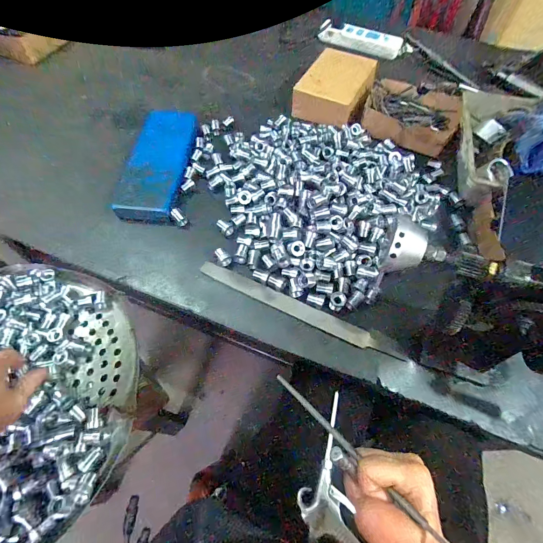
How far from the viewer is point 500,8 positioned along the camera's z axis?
1.501 meters

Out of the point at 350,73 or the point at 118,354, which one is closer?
the point at 118,354

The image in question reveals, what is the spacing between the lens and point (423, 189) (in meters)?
0.532

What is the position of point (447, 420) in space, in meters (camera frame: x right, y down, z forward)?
(0.213, 0.180, 0.376)

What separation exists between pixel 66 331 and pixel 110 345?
7.0 cm

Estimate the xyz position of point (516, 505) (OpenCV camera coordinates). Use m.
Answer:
(0.661, 0.632, 0.838)

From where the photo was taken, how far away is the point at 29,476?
340mm

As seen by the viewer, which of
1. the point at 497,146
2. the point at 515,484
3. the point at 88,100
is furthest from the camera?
the point at 515,484

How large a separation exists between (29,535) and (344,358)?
0.385 meters

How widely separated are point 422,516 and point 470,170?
0.494 metres

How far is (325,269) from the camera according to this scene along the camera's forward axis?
1.432ft

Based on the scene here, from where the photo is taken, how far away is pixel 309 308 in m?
0.426

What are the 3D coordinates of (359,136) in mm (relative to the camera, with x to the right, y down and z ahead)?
(167, -254, 586)

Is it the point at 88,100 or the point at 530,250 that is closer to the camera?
the point at 530,250

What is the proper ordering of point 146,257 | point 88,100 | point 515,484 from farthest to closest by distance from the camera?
point 515,484 → point 88,100 → point 146,257

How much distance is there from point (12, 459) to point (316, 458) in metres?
0.358

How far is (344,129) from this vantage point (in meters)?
0.592

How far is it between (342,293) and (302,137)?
32.1 cm

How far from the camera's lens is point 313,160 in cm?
52.2

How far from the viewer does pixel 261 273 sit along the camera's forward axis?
0.440 meters

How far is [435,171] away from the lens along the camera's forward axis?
22.06 inches

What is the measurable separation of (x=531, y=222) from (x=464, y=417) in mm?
324

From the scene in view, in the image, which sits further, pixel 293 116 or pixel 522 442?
pixel 293 116
